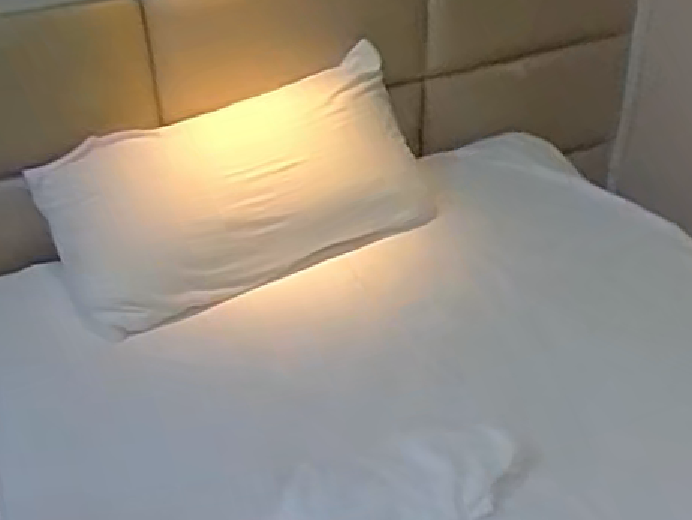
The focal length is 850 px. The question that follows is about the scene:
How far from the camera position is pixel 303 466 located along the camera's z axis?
114.5cm

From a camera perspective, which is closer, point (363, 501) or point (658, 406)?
point (363, 501)

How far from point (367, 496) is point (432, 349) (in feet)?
1.762

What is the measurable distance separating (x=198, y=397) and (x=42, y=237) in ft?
1.439

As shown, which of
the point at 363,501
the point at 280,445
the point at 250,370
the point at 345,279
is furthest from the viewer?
the point at 345,279

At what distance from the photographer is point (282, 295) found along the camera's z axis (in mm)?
1493

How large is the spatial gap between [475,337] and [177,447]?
646 mm

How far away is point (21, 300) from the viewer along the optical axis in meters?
1.505

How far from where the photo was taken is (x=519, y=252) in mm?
1661

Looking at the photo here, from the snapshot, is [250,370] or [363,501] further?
[250,370]

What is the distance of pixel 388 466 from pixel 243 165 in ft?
2.134

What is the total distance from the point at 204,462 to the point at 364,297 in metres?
0.509

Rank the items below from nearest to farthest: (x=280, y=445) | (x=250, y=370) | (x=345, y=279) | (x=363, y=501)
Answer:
1. (x=363, y=501)
2. (x=280, y=445)
3. (x=250, y=370)
4. (x=345, y=279)

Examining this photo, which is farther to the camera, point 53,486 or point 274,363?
point 274,363

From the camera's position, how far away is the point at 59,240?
4.934 feet

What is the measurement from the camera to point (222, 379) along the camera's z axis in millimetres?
1399

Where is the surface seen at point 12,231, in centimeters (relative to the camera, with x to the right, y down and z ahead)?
(-61.0, -5.2, 153.6)

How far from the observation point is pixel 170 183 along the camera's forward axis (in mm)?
1507

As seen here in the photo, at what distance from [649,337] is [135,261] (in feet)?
3.092

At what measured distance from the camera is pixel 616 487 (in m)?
1.109

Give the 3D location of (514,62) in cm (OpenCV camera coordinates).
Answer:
(37.1, -43.6, 188.7)

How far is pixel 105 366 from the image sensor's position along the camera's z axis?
55.27 inches

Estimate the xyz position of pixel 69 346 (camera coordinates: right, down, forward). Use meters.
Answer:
(-0.472, 0.148, 1.433)
